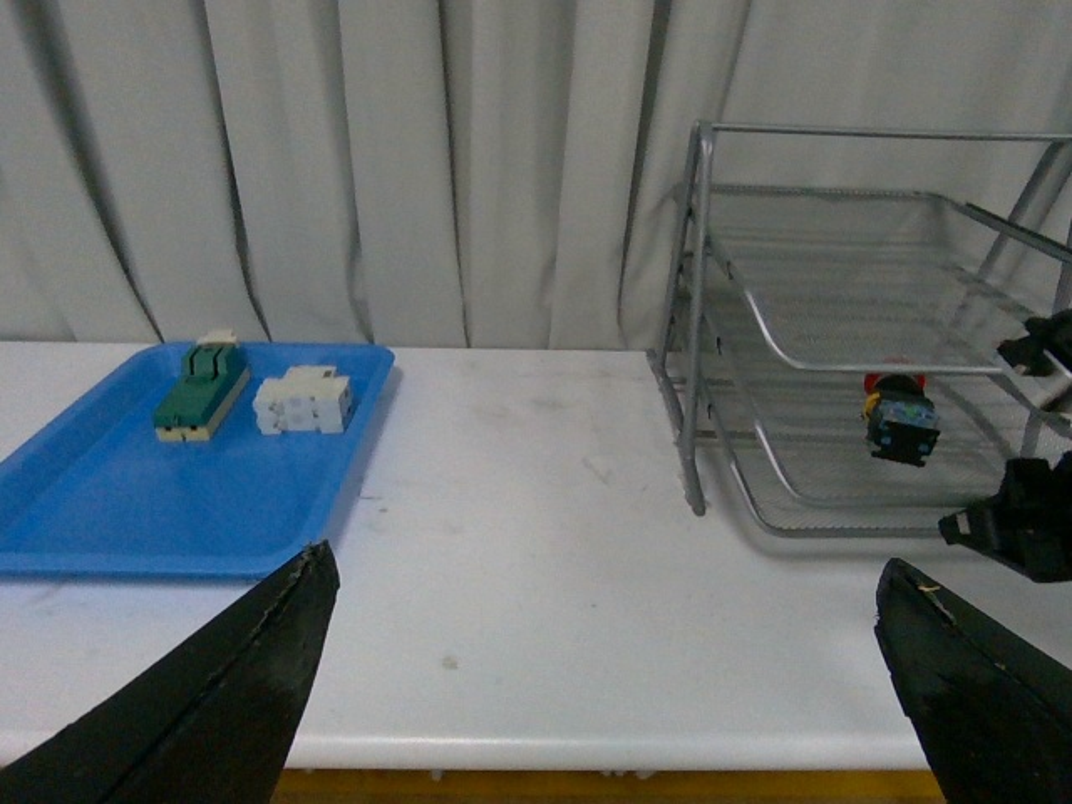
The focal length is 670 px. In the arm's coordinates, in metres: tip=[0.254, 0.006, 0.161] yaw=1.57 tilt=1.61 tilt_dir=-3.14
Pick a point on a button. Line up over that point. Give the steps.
Button: at (900, 421)
Going straight down, the gripper lands: below the picture
Error right in the picture: about 0.236 m
Error up in the picture: about 0.305 m
Picture right, in the arm's axes = (cos(yaw), sin(yaw)) = (cos(1.57), sin(1.57)) = (0.001, 1.000)
Picture up, in the arm's axes = (-sin(yaw), cos(yaw)) = (-1.000, 0.001)
Move = error right * picture right + error up * picture up = 0.236 * (0.001, 1.000) + 0.305 * (-1.000, 0.001) = (-0.305, 0.236) m
New position = tip + move = (0.254, 0.006) + (-0.305, 0.236) = (-0.051, 0.242) m
Length of the move = sqrt((-0.305)^2 + 0.236^2) = 0.386 m
Lined up before moving (within 0.02 m)? 0.386 >= 0.02, so no
